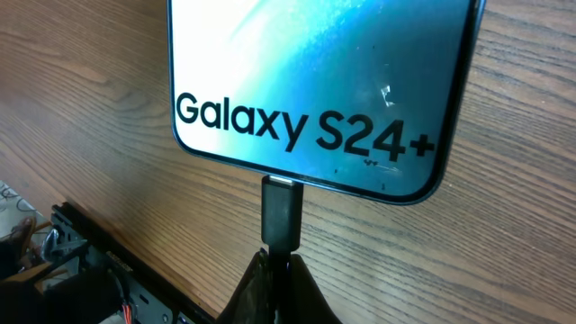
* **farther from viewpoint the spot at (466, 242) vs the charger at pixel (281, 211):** The spot at (466, 242)
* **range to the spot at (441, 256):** 218 mm
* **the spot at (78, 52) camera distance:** 361 mm
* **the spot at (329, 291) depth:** 264 mm
